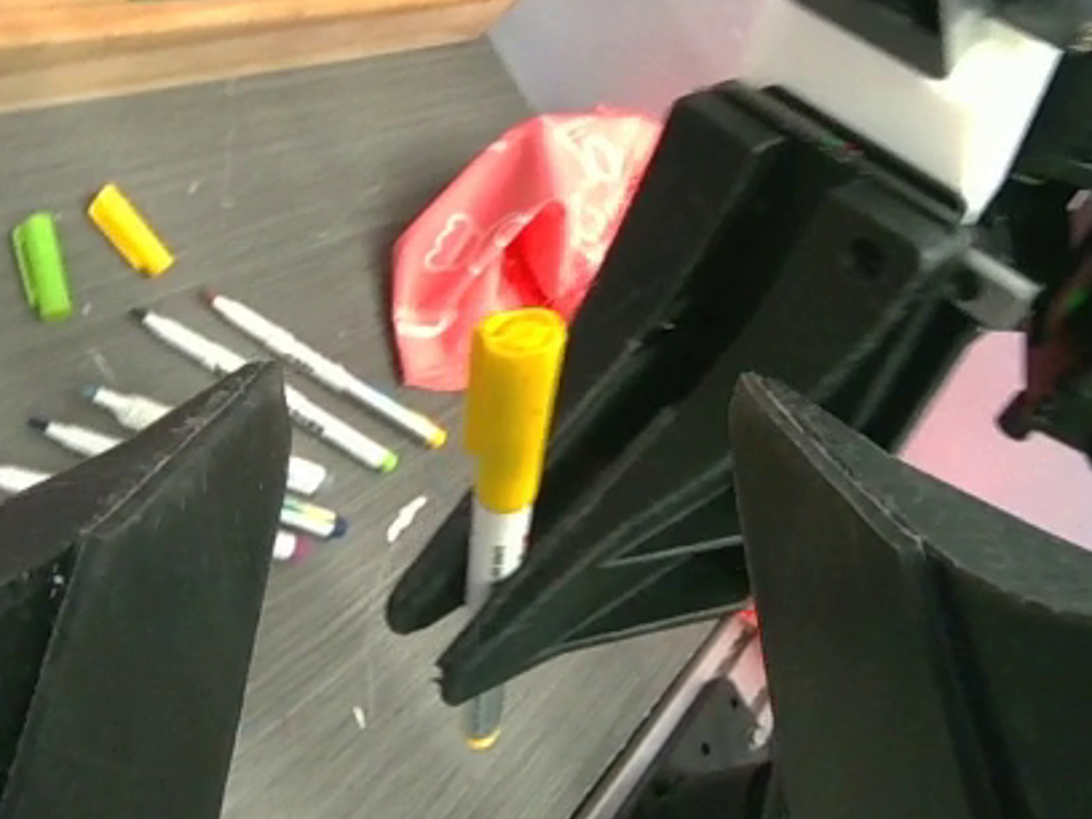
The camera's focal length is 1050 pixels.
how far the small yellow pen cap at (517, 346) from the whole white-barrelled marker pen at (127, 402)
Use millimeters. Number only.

287

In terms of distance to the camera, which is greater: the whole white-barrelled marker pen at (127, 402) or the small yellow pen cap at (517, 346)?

whole white-barrelled marker pen

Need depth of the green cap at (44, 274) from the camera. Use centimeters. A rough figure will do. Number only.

40

